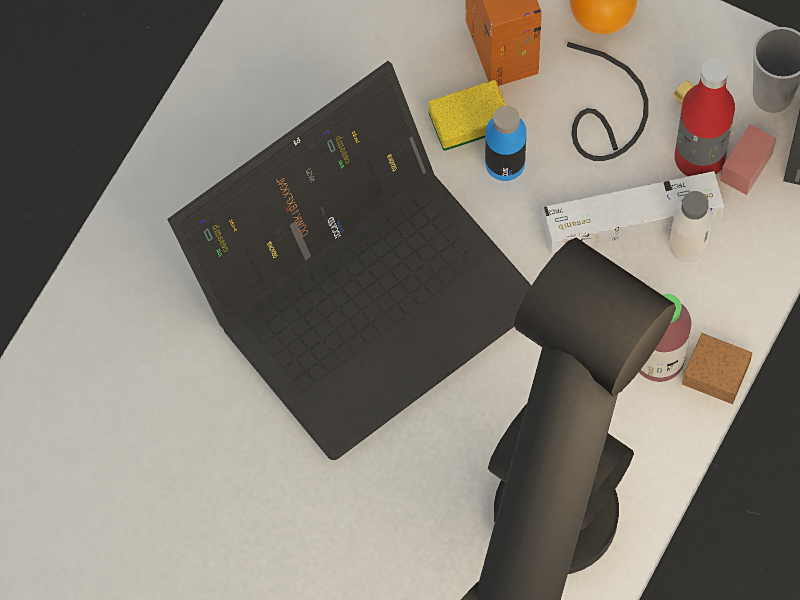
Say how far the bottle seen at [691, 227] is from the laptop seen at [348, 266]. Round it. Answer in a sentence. I'd say 0.4 metres.
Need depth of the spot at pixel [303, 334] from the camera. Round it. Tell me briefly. About 3.4 metres.
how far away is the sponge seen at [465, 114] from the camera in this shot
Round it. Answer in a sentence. The depth is 3.5 metres.
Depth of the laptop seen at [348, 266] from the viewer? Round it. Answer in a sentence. I'd say 3.4 metres.
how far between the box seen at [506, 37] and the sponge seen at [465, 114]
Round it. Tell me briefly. Somewhere around 0.1 metres.
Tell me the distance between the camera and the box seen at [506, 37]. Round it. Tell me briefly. Around 3.4 metres.
